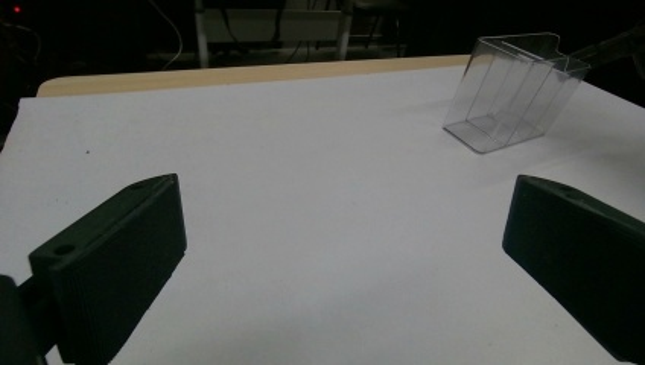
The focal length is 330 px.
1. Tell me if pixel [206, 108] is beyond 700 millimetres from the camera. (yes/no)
no
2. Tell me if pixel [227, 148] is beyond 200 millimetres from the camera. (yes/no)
yes
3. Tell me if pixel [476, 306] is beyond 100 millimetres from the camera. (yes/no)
yes
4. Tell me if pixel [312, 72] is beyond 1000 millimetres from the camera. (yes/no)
no
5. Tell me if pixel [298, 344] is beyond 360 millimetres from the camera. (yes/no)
no
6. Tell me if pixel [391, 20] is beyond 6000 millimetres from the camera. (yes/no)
no
